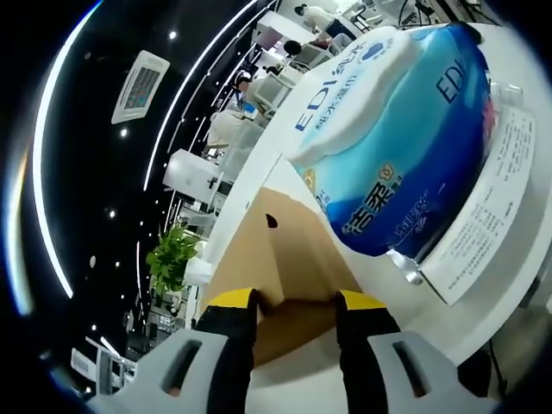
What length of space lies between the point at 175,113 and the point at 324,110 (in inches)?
196.34

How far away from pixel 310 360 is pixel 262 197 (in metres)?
0.202

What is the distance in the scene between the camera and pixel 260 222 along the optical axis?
17.5cm

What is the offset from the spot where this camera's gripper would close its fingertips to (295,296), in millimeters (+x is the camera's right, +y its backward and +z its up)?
(-8, 28, 4)

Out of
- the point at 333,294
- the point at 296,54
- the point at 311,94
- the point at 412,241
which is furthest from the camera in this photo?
the point at 296,54

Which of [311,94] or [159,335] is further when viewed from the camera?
[159,335]

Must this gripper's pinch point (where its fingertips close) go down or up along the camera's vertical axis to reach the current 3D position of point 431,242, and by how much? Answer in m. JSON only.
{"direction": "up", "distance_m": 0.036}

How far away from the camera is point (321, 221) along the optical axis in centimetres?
24.0

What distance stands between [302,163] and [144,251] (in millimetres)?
6365

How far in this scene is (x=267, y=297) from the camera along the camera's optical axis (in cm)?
10.6

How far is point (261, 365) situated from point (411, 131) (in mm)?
334

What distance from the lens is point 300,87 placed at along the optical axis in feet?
2.441

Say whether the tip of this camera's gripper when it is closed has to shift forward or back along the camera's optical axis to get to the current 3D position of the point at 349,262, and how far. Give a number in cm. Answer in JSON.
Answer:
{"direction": "forward", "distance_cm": 5.3}

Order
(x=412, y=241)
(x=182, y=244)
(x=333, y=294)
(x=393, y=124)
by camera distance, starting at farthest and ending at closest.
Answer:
1. (x=182, y=244)
2. (x=333, y=294)
3. (x=412, y=241)
4. (x=393, y=124)

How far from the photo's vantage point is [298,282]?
4.43 inches

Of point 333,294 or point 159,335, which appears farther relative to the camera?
point 159,335

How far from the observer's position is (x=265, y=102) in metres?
2.037

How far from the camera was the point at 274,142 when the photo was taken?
0.659 meters

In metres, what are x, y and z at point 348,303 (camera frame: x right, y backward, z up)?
(0.035, -0.094, -0.055)

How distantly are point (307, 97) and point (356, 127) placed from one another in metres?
0.638

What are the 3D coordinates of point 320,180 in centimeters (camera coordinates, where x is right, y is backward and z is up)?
(1.3, -7.6, 1.3)

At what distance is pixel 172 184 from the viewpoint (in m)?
4.581

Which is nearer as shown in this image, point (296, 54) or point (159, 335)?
point (296, 54)

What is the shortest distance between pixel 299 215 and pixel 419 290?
0.154 metres

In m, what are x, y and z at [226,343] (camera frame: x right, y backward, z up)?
(-0.025, -0.055, -0.053)

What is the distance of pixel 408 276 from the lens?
0.119 metres

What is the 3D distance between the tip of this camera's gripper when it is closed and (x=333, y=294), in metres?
0.023
